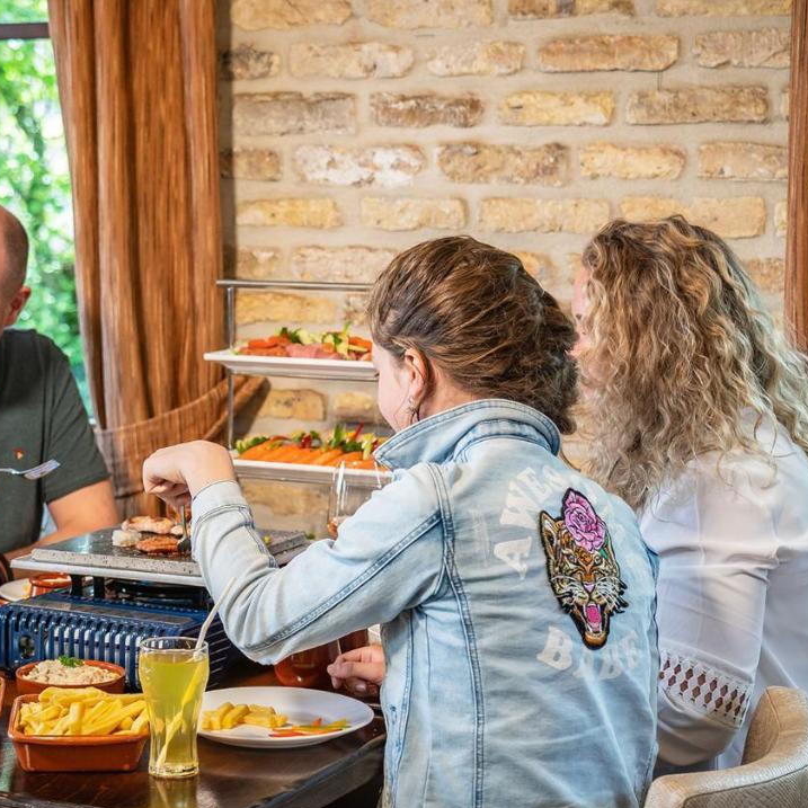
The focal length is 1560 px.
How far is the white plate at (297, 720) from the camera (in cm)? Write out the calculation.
Edges: (200, 717), (375, 717)
Physical size ≈ 22.3 cm
Size in the image = 375 - 200 = 175 px
Distance = focal length × physical size / size in the image = 1560 × 22.3 / 175 = 198.8 cm
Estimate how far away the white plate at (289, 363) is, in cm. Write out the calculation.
Edges: (203, 359), (375, 373)
Physical size ≈ 36.2 cm
Size in the image = √((375 - 203)² + (373 - 359)²) = 173 px
Distance = focal length × physical size / size in the image = 1560 × 36.2 / 173 = 326.4 cm
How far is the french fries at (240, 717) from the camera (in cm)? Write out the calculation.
Edges: (201, 720), (286, 717)
Physical size ≈ 10.5 cm
Size in the image = √((286 - 201)² + (720 - 717)²) = 85 px
Distance = focal length × physical size / size in the image = 1560 × 10.5 / 85 = 192.7 cm
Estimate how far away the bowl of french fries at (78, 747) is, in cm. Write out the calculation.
Edges: (8, 731), (148, 731)
Physical size ≈ 15.7 cm
Size in the image = 148 - 8 = 140 px
Distance = focal length × physical size / size in the image = 1560 × 15.7 / 140 = 174.9 cm
